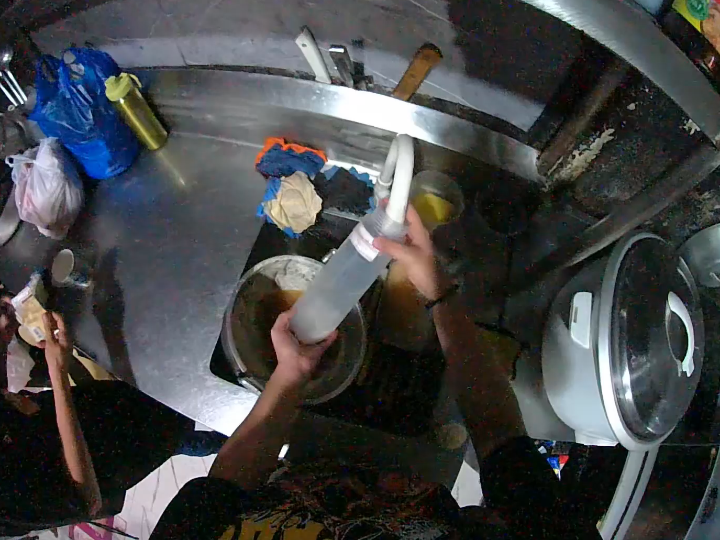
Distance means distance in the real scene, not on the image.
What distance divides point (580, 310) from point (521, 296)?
176mm

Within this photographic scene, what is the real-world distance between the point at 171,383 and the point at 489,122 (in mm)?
812

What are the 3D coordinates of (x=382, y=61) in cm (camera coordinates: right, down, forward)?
(4.8, -36.2, 47.5)

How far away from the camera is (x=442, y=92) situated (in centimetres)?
51.1

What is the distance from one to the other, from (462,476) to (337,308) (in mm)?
548

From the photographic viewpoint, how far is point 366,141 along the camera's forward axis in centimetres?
63.8

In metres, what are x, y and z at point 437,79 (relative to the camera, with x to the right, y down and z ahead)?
(0.148, -0.340, 0.495)

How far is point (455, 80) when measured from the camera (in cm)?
48.9

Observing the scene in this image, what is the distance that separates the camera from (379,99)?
547 millimetres

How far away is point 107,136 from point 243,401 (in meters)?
0.69

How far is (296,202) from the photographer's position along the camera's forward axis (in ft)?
2.22

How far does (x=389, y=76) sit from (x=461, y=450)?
77.1cm

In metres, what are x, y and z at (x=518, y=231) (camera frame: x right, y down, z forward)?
(0.331, -0.075, 0.607)

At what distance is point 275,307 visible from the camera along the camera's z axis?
2.236 ft

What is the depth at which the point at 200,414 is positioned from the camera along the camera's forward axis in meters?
0.54

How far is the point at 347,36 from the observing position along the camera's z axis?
0.43 metres

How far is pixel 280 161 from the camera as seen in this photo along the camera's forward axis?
2.261 feet
